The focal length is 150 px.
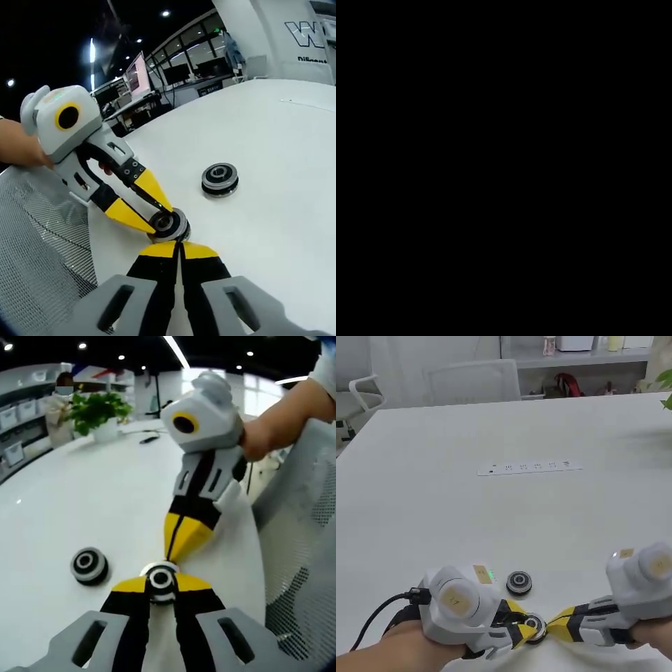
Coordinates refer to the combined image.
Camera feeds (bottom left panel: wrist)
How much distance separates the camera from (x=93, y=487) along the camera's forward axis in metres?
0.30

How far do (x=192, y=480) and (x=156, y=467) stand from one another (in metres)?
0.22

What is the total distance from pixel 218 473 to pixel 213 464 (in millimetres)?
22

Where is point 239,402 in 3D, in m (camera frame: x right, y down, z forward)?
(2.454, -3.403, 3.700)

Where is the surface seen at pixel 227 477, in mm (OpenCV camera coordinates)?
(53, -23, 124)

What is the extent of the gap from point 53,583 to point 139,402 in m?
5.58

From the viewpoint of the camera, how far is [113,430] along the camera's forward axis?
68.3 cm

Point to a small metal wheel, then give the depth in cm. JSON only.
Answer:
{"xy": [161, 578], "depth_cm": 12.2}

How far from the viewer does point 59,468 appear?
0.45m

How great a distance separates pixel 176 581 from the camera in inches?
3.83

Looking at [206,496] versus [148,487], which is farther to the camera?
[148,487]

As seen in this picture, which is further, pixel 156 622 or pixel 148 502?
pixel 148 502

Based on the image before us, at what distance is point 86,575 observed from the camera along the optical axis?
0.12 meters

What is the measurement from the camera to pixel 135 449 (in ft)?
1.70

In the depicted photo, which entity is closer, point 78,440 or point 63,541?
point 63,541

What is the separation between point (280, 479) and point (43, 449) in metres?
2.74

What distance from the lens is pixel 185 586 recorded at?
0.288 feet

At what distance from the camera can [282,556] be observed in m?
0.16
